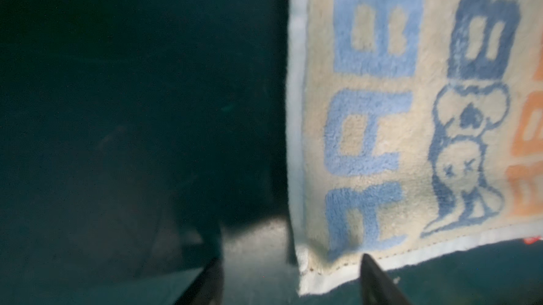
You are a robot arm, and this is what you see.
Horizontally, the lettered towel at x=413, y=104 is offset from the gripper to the right.
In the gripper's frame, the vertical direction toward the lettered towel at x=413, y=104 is up.
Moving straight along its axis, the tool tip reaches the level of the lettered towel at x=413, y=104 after 3.3 centimetres.
